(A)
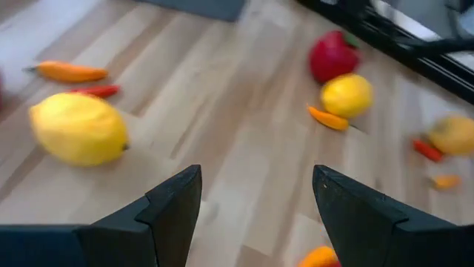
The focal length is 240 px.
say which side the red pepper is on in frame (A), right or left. Right.
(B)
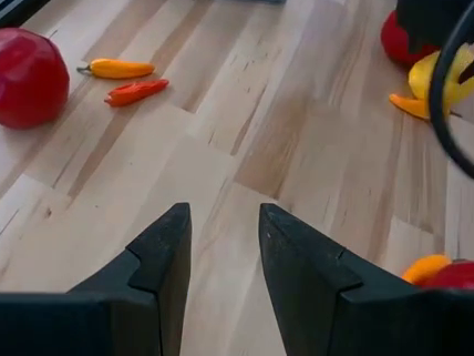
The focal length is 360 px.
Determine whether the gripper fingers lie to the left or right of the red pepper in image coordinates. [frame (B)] Right.
